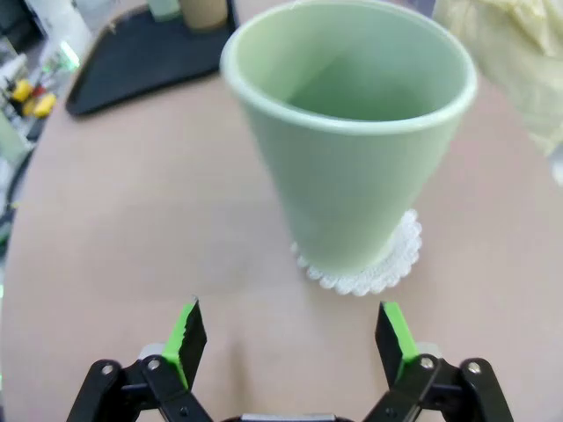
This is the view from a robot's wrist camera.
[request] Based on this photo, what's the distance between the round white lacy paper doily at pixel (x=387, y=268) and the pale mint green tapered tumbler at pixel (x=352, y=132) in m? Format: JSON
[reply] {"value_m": 0.164}
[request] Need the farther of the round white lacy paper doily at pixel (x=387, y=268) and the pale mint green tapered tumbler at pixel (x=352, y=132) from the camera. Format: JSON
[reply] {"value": "round white lacy paper doily"}
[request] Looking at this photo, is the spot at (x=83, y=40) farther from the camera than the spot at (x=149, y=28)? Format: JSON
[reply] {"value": true}
